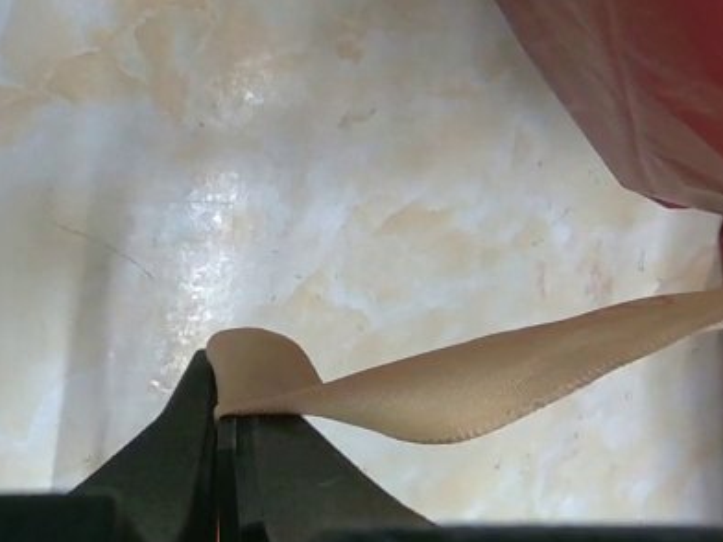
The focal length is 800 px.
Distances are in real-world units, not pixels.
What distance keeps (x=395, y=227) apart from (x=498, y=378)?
0.089 metres

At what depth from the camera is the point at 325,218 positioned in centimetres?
19.5

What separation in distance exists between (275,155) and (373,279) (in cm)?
4.4

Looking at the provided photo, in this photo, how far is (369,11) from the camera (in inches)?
7.24

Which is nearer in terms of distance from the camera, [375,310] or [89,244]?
[89,244]

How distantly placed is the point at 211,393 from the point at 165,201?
68 millimetres

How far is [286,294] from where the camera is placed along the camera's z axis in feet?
0.644

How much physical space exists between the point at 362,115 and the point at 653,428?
16.4 centimetres

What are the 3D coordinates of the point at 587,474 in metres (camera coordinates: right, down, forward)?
(0.073, 0.067, 0.278)

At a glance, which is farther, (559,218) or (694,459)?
(694,459)

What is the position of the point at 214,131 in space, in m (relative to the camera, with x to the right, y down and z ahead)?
(-0.033, -0.031, 0.173)

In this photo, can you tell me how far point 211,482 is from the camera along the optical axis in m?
0.087

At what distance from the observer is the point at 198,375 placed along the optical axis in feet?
0.413

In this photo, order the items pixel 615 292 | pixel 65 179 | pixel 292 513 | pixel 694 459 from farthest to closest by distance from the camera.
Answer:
pixel 694 459 → pixel 615 292 → pixel 65 179 → pixel 292 513

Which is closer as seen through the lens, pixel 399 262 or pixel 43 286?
pixel 43 286

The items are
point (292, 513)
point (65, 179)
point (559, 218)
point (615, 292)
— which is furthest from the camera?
point (615, 292)

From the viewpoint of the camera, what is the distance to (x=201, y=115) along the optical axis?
17.0 cm

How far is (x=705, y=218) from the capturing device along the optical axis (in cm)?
26.6

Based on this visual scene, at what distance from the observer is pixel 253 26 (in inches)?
6.71

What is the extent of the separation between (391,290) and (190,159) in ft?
0.220

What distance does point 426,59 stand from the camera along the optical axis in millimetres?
196

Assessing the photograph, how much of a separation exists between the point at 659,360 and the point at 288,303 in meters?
0.141

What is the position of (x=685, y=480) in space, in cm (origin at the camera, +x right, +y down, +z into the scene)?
(11.4, 7.5, 30.8)
